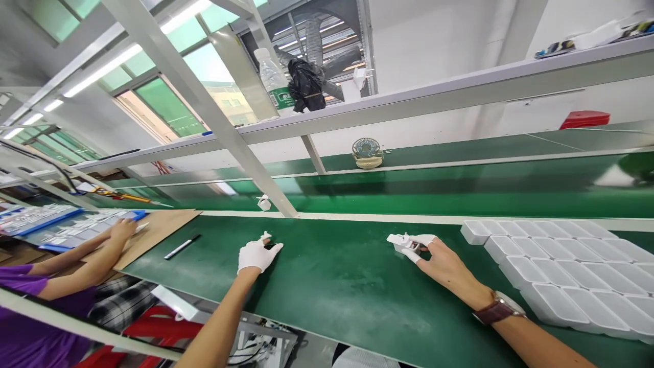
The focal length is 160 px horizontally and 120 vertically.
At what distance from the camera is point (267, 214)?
745mm

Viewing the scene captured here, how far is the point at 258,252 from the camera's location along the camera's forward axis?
1.587 feet

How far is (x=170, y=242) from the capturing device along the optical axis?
29.77 inches

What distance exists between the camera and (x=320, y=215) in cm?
62.9

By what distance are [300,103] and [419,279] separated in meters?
0.616

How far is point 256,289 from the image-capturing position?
426 millimetres

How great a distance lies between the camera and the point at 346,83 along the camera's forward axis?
370 millimetres

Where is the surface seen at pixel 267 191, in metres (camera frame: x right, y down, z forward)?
(-0.221, 0.026, 0.564)

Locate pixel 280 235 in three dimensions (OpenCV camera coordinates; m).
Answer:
(-0.187, 0.252, 0.606)

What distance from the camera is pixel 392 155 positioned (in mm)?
2506

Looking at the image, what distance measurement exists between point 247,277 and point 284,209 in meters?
0.301

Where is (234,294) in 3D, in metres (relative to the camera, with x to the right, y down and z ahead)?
(-0.217, 0.326, 0.362)

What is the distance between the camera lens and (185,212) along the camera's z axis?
1.018 m

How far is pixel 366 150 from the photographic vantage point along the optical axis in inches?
36.29
